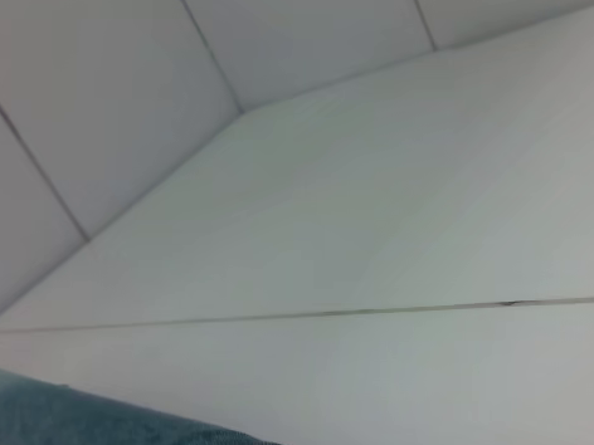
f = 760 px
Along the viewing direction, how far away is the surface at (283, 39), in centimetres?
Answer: 114.1
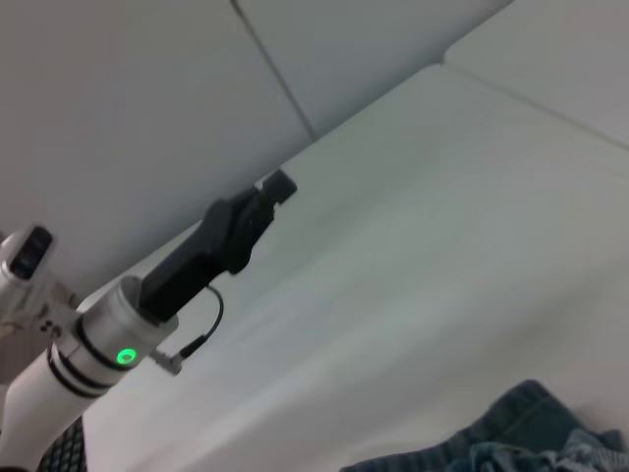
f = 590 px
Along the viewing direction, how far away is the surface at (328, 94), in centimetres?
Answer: 79.1
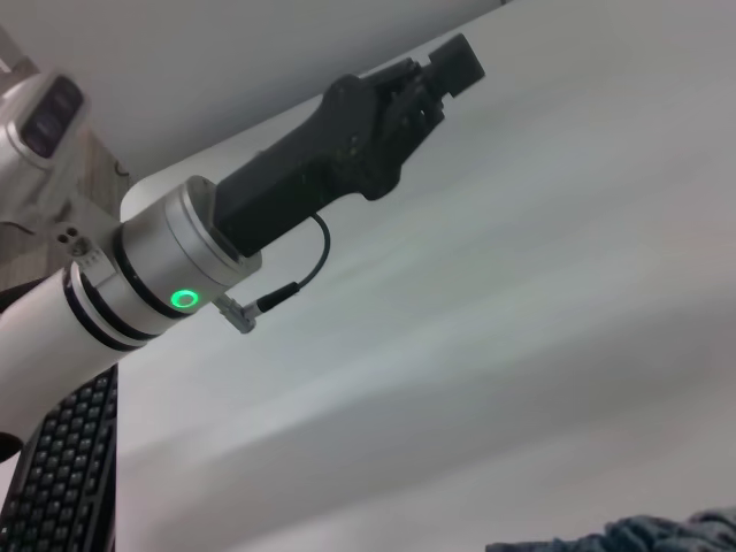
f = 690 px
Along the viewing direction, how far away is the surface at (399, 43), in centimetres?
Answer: 64.9
